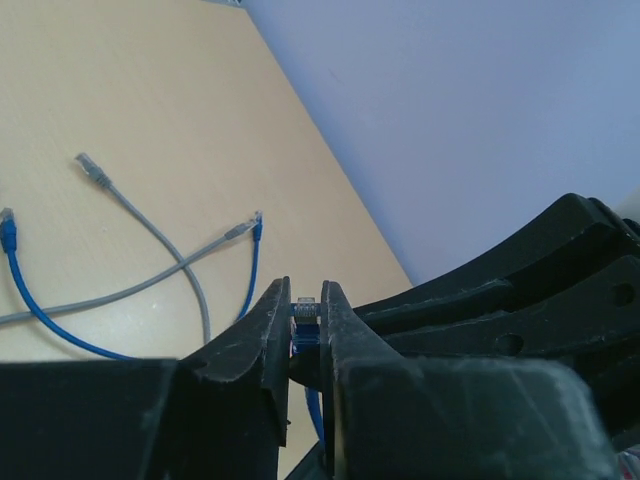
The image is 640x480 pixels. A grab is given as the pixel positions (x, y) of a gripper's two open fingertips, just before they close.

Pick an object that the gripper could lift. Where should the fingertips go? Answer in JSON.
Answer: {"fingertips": [[89, 190], [110, 173]]}

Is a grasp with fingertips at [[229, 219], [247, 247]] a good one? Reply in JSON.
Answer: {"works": true}

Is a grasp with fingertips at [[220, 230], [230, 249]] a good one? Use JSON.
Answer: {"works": true}

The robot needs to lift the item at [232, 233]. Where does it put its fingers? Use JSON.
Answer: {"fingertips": [[207, 235], [221, 255]]}

